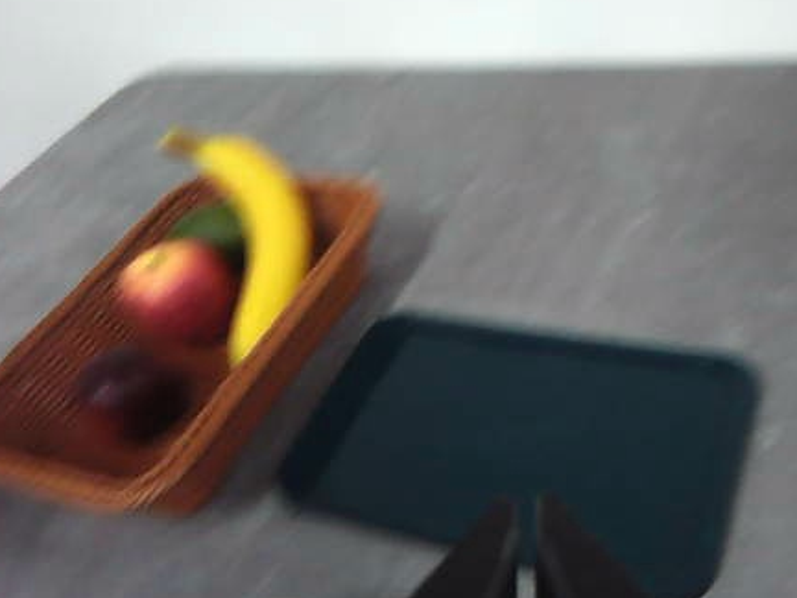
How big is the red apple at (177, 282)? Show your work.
Actual size ≈ 6.9 cm
Edge pixels: (177, 240), (177, 340)
Apparent size = 340 - 240 = 100 px
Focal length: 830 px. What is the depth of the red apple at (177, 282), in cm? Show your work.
Depth = focal length × actual size / apparent size = 830 × 6.9 / 100 = 57.3 cm
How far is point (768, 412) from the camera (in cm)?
46.9
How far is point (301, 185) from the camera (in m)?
0.626
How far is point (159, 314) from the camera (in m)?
0.566
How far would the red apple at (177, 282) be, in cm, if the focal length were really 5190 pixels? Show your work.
Depth = focal length × actual size / apparent size = 5190 × 6.9 / 100 = 358.1 cm
